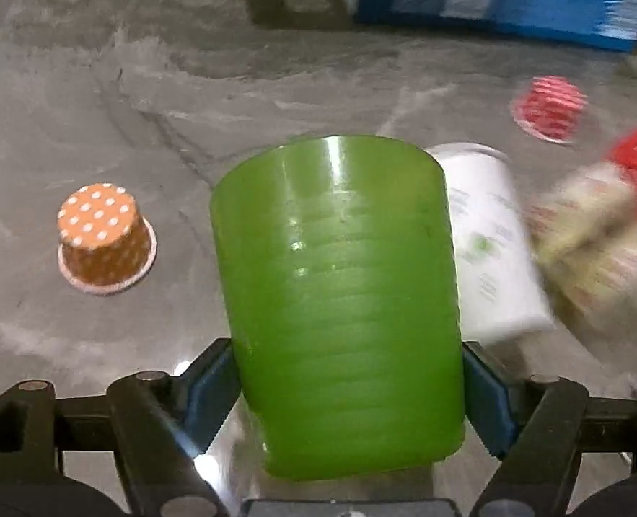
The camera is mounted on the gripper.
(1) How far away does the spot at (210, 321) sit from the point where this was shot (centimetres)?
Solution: The spot at (210, 321) has a depth from the camera of 23.0 centimetres.
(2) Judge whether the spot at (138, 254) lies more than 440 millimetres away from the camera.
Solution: No
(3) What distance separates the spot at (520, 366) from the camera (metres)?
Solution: The spot at (520, 366) lies at roughly 0.237 metres from the camera.
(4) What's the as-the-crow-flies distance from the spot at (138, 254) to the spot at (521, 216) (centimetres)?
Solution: A straight line from the spot at (138, 254) to the spot at (521, 216) would be 16.6 centimetres long.
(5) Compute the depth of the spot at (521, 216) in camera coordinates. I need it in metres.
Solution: Along the camera's viewing axis, the spot at (521, 216) is 0.213 metres out.
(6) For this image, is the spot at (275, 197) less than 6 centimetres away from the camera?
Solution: No
